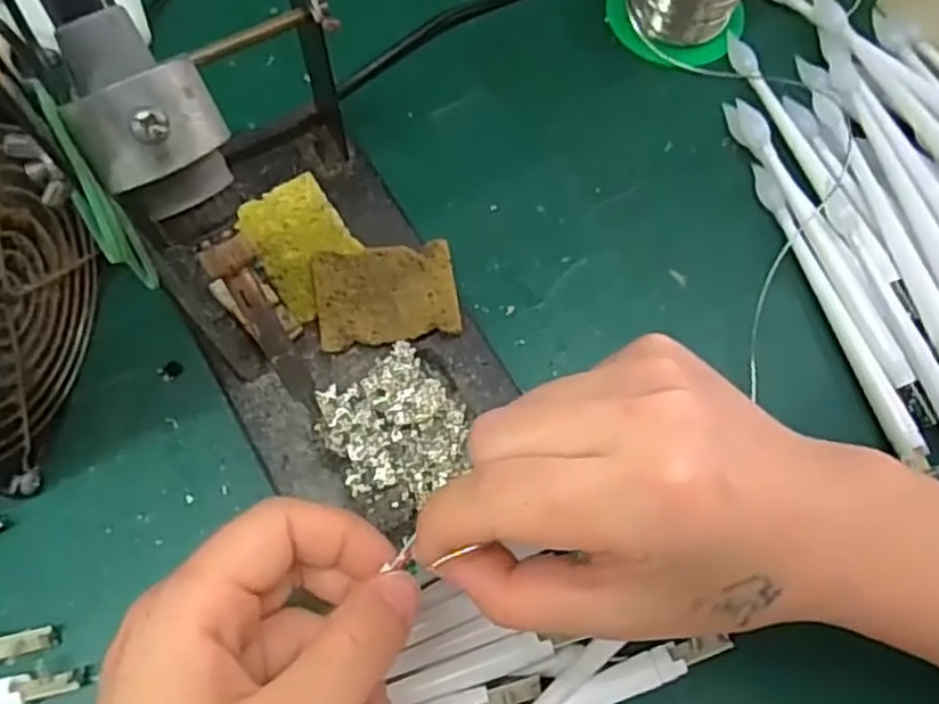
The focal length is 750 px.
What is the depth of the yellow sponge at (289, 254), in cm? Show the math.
Edge pixels: (240, 205), (316, 318)
Real span ≈ 5.6 cm
Span in pixels = √((316 - 240)² + (318 - 205)²) = 136 px
Distance = focal length × real span / span in pixels = 750 × 5.6 / 136 = 30.9 cm
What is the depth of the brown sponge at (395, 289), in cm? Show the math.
Edge pixels: (316, 304), (456, 286)
Real span ≈ 5.6 cm
Span in pixels = √((456 - 316)² + (304 - 286)²) = 141 px
Distance = focal length × real span / span in pixels = 750 × 5.6 / 141 = 29.8 cm
